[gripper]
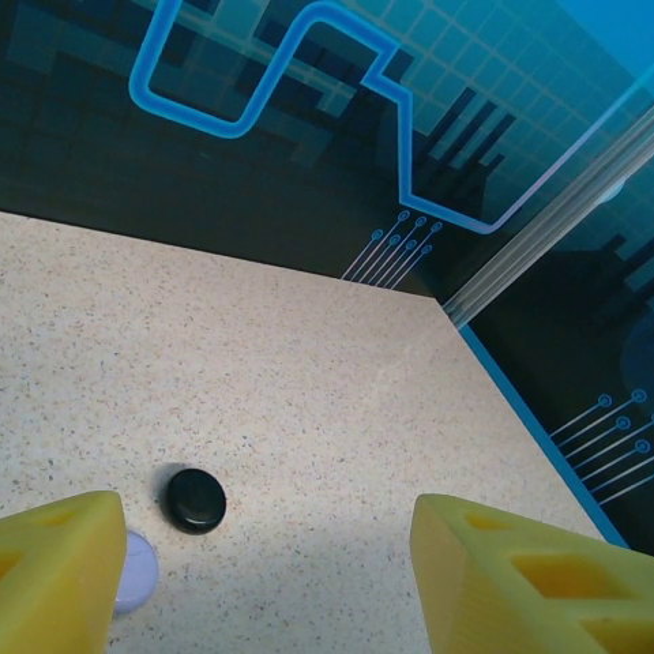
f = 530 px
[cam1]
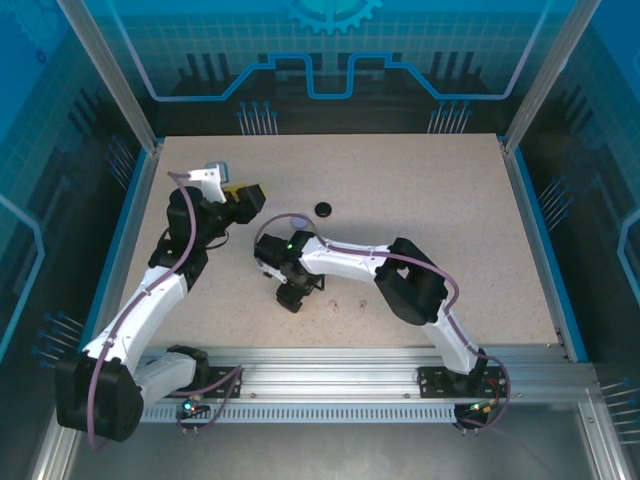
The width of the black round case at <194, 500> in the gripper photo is 4.8 centimetres.
